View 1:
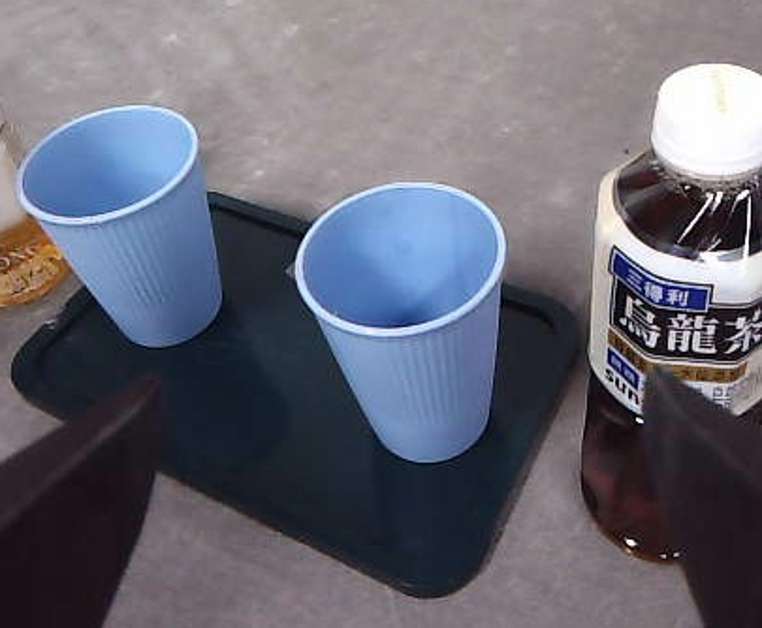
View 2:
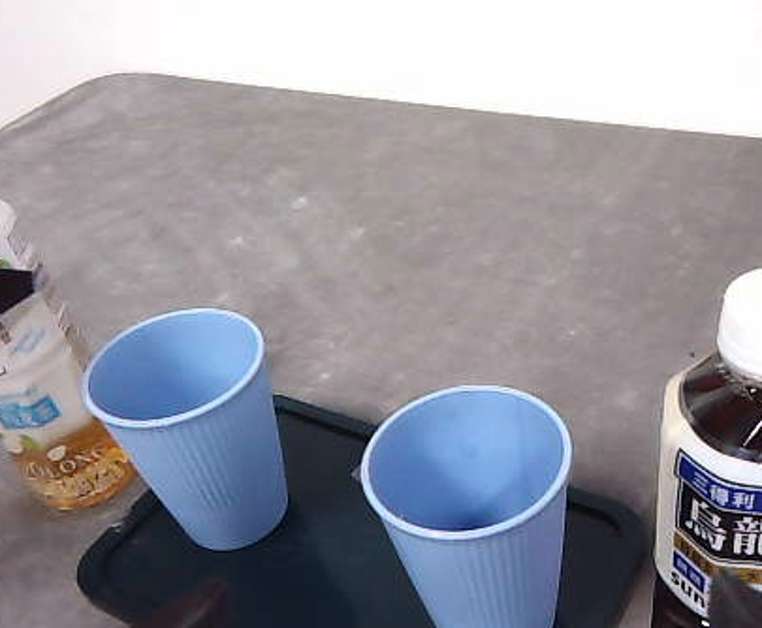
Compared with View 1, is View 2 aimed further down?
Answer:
no
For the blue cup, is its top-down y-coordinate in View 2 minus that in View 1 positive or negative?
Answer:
positive
